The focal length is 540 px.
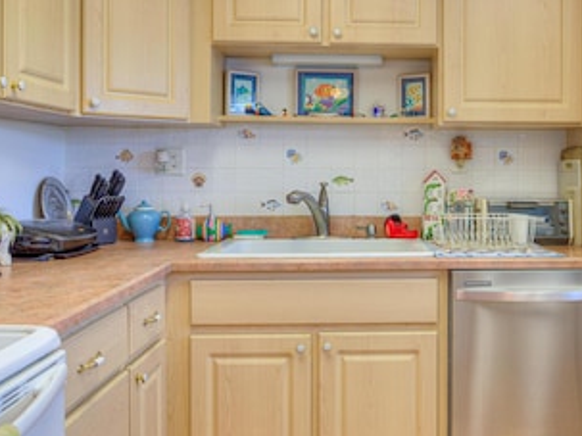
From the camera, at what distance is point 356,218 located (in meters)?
2.45

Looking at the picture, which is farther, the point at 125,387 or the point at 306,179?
the point at 306,179

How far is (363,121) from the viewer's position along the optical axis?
7.43 ft

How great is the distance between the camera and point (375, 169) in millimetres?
2434

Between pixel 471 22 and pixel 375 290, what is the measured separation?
1130 millimetres

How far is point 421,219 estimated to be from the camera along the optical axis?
94.6 inches

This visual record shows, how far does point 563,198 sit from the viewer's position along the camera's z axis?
7.34 ft

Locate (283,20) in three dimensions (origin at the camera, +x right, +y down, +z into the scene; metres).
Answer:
(-0.02, -0.79, 2.14)

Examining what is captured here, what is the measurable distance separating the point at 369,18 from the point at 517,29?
0.60 meters

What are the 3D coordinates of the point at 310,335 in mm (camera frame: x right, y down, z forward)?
(81, 390, 1895)

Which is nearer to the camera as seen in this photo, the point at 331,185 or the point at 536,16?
the point at 536,16

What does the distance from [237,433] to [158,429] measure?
0.82 feet

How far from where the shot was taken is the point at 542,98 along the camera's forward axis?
6.65 feet

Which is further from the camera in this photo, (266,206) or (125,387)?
(266,206)

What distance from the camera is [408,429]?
189cm

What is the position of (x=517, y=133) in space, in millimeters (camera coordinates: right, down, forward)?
(1034, -384, 2312)

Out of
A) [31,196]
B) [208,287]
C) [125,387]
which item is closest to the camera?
[125,387]

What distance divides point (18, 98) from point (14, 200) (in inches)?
25.0

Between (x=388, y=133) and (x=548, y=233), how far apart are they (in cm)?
83

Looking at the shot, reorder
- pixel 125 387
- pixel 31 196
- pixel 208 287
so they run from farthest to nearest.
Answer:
pixel 31 196 > pixel 208 287 > pixel 125 387

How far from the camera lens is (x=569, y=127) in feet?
7.11

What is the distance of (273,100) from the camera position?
2.48 meters

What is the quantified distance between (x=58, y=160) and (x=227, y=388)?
1268mm
